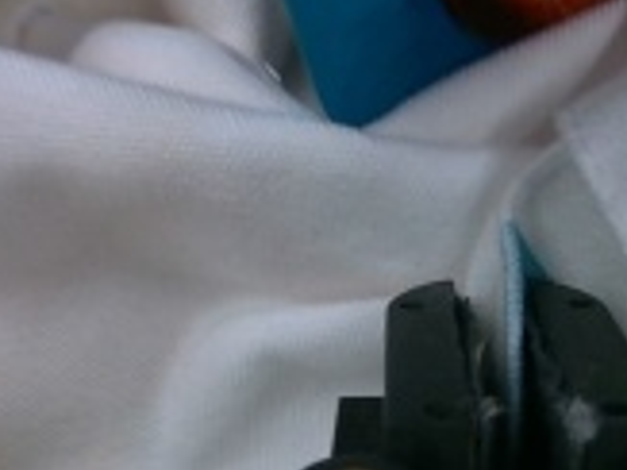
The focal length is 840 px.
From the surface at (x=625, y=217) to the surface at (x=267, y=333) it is four centimetres.
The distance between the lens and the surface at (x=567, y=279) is nine centimetres.
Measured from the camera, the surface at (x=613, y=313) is eight centimetres away.
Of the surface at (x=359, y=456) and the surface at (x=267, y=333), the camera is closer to the surface at (x=359, y=456).
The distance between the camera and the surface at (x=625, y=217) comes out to eight centimetres.
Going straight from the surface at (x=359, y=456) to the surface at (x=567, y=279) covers three centimetres.
